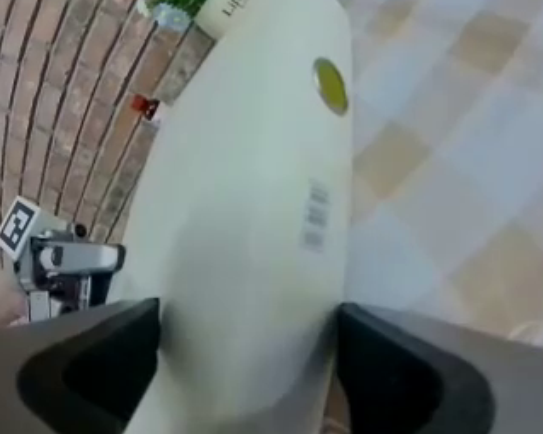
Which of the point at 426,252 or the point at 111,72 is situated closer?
the point at 426,252

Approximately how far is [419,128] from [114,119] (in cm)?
59.2

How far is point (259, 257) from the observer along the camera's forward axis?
8.0cm

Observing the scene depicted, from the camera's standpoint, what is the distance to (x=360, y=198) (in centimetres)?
12.2

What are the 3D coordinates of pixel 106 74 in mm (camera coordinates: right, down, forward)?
(-338, -286, 409)

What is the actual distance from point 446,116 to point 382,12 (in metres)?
0.100

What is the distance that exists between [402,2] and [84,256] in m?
0.317

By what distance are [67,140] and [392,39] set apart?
0.661 m

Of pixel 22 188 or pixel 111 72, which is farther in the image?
pixel 22 188

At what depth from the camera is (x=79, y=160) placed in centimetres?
52.4

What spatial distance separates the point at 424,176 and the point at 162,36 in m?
0.523

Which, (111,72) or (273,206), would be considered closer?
(273,206)

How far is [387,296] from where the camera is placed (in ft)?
0.333

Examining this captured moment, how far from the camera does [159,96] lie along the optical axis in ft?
1.578

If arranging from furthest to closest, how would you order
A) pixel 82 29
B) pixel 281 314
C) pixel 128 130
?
1. pixel 128 130
2. pixel 82 29
3. pixel 281 314

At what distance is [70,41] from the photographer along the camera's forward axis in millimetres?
337

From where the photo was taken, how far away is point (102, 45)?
0.366 meters

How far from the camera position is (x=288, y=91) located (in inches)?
3.76

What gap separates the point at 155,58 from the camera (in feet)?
1.387

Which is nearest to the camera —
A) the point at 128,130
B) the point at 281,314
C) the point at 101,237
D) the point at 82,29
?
the point at 281,314

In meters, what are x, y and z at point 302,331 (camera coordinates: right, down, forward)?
(0.010, 0.038, 0.084)

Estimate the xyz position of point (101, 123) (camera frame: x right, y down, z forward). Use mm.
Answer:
(-385, -204, 480)

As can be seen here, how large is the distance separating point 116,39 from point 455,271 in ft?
1.920
